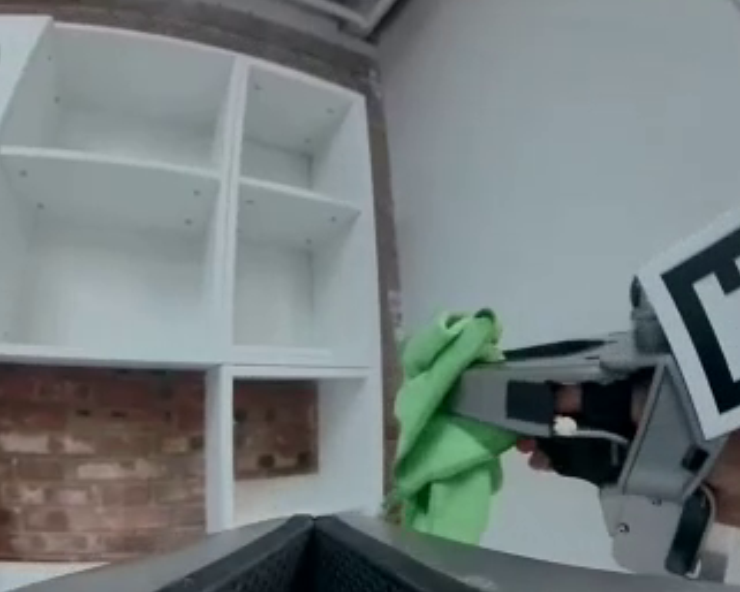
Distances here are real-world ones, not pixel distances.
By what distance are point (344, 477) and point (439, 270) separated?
631mm

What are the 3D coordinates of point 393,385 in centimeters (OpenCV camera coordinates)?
(7.6, 27.5, 106.0)

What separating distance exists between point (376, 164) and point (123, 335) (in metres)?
0.99

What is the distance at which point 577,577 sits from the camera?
6.0cm

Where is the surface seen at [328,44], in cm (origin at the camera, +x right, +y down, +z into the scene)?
(-13.0, -101.5, 127.2)

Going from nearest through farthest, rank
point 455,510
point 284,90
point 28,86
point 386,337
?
point 455,510 → point 28,86 → point 284,90 → point 386,337

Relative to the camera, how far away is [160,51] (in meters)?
0.58

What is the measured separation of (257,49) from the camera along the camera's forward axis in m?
1.06

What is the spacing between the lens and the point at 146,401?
64.4cm

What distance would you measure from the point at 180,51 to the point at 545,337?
0.98 m

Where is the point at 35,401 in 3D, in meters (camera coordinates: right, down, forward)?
(-0.701, 0.208, 0.509)

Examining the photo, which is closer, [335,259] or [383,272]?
[335,259]

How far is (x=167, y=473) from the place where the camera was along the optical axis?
0.63 metres

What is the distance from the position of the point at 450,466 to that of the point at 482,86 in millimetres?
1063

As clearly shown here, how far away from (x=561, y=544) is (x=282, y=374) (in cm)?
70.0

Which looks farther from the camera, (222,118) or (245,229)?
(245,229)

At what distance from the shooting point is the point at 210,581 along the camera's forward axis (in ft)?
0.17

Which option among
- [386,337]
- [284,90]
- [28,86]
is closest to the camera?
[28,86]

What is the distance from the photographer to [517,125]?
852 millimetres

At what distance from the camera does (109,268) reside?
0.63m

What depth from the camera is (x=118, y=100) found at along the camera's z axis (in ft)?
2.13

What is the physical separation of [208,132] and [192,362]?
0.64 meters

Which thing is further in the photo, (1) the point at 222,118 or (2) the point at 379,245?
(2) the point at 379,245
